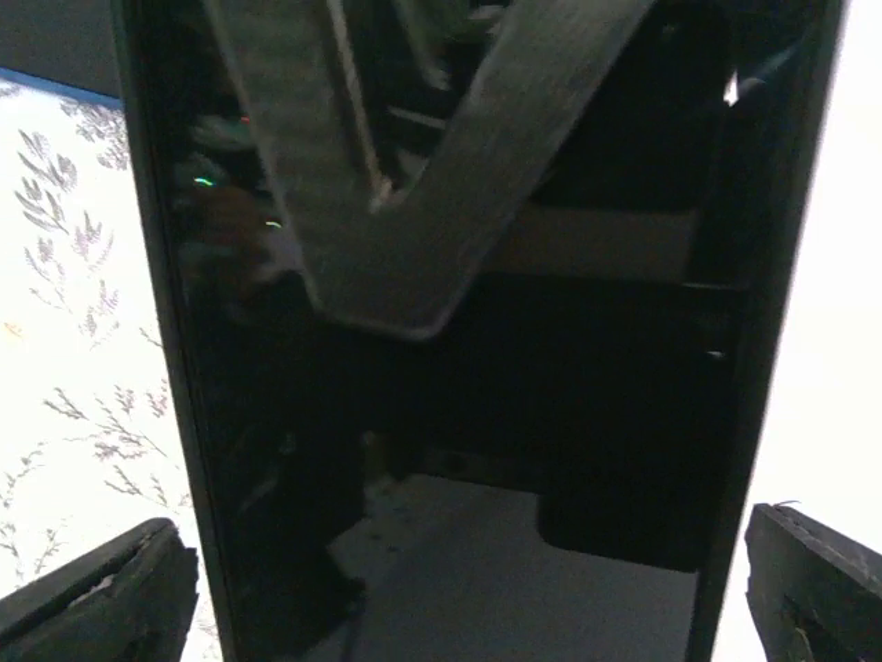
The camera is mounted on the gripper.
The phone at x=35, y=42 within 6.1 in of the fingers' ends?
no

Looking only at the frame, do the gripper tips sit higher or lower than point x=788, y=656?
higher

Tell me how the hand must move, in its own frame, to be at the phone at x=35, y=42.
left: 7.9 in / up: 3.1 in / forward: 8.6 in

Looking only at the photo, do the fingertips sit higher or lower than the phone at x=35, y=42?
lower

